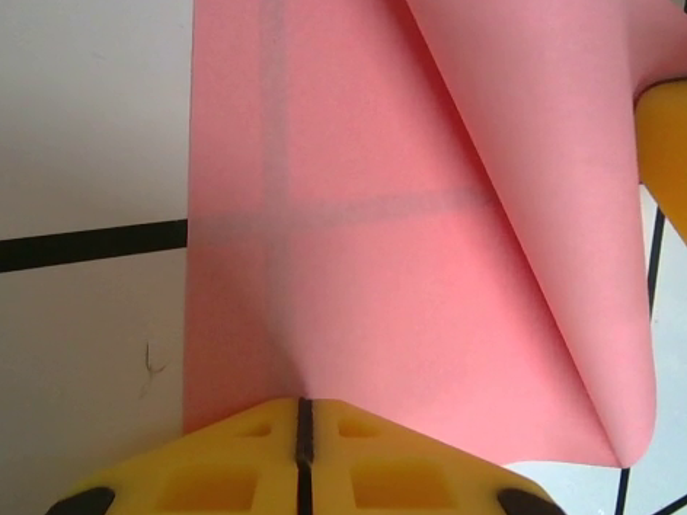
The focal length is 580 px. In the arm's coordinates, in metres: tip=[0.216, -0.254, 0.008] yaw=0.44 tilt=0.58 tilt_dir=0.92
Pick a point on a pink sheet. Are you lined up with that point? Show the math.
Pink sheet: pixel (431, 38)
Going straight down, the gripper lands at: (298, 417)
Offset right in the picture ≈ 0.020 m
Offset up in the picture ≈ 0.061 m
Picture right, in the arm's axes = (cos(yaw), sin(yaw)) = (cos(0.44), sin(0.44)) = (0.905, 0.426)
Picture up, in the arm's axes = (-sin(yaw), cos(yaw)) = (-0.426, 0.905)
Move = offset right × picture right + offset up × picture up = 0.020 × (0.905, 0.426) + 0.061 × (-0.426, 0.905) = (-0.008, 0.064) m
New position = tip + move = (0.216, -0.254) + (-0.008, 0.064) = (0.208, -0.190) m
Distance to move = √((-0.008)² + 0.064²) = 0.064 m
Lined up (within 0.02 m)? 0.064 ≥ 0.02, so no
